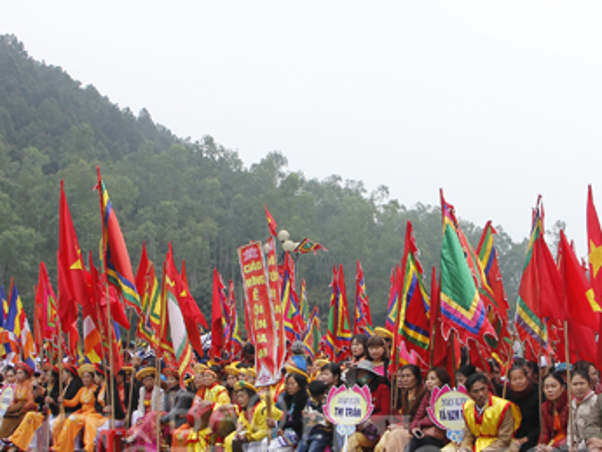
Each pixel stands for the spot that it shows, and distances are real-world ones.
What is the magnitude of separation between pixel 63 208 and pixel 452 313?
6.28 metres

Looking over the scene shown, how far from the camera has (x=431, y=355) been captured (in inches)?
388

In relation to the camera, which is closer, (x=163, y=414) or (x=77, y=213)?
(x=163, y=414)

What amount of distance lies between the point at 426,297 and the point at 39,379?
8.05 meters

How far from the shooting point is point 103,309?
12075mm

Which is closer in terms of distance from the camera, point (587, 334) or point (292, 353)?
point (587, 334)

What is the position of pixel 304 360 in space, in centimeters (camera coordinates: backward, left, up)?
(-1180, -6, -199)

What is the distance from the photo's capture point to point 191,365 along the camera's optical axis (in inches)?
519

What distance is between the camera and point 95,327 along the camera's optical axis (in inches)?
491

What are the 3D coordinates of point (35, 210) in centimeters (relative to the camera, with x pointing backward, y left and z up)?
(-7263, 2307, 128)

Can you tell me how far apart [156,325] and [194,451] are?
2.36 m

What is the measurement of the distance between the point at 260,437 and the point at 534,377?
3713 millimetres

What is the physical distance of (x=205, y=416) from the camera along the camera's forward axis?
11.4 m

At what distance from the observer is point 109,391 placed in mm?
12805

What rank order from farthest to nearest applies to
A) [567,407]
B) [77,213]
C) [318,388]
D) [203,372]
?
[77,213] > [203,372] > [318,388] > [567,407]

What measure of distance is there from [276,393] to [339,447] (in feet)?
4.53

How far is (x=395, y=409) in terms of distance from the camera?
9.52 m

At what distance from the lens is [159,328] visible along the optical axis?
38.7 feet

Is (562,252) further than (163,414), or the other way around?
(163,414)

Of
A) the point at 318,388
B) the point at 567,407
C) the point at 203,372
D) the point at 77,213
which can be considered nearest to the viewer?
the point at 567,407

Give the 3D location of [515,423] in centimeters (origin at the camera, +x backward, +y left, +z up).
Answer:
(-783, -216, -199)

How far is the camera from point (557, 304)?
26.5 feet

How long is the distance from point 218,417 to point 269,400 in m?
1.00
